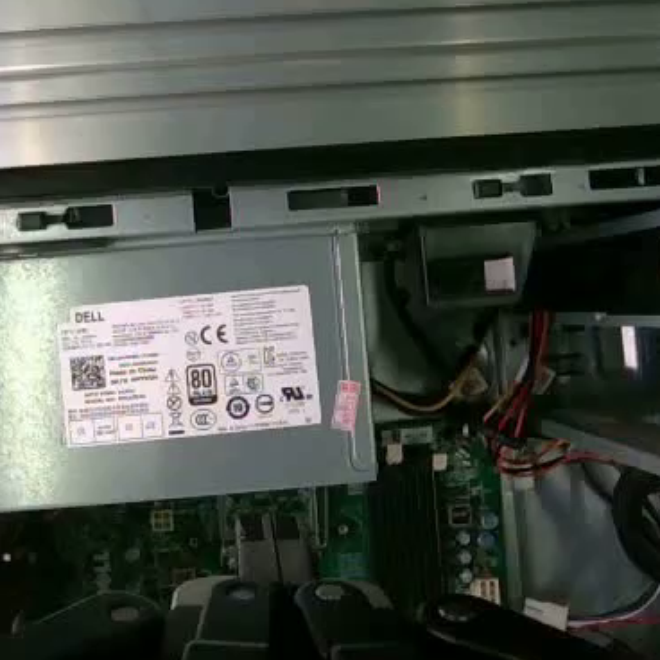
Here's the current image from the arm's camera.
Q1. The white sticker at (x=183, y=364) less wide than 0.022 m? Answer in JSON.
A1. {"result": false}

